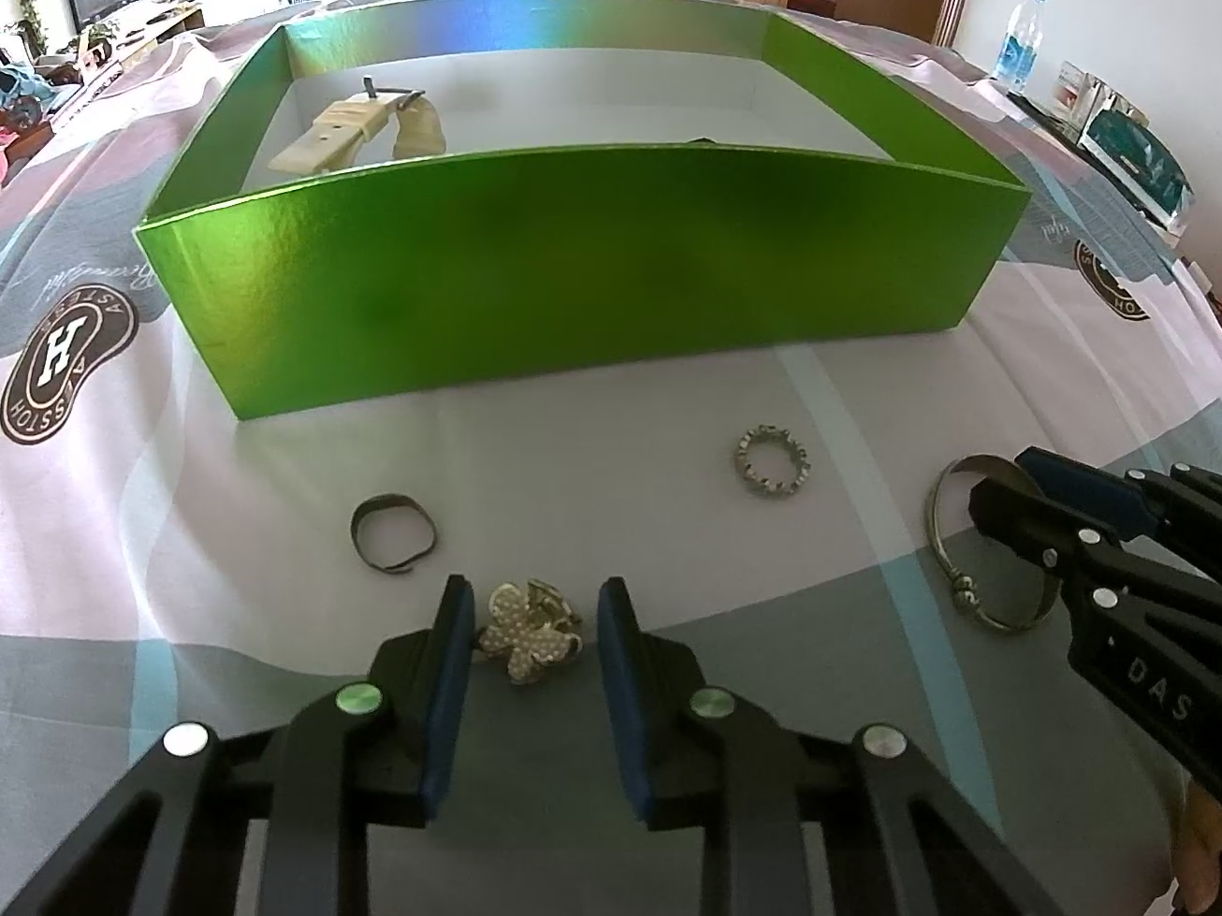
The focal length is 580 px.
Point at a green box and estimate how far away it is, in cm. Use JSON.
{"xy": [579, 276], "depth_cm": 14.0}
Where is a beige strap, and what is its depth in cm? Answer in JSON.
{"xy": [355, 131], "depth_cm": 15.3}
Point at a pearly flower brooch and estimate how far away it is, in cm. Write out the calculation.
Pixel: (528, 646)
Opposite edges: (498, 660), (563, 595)
Span in the image = sqrt((563 - 498)**2 + (660 - 595)**2) = 92 px
Real span ~ 2.0 cm
Distance = focal length * real span / span in the image = 580 * 2.0 / 92 = 12.6 cm
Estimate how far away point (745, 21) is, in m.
0.248
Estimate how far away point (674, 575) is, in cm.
13.5
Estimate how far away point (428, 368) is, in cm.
15.7
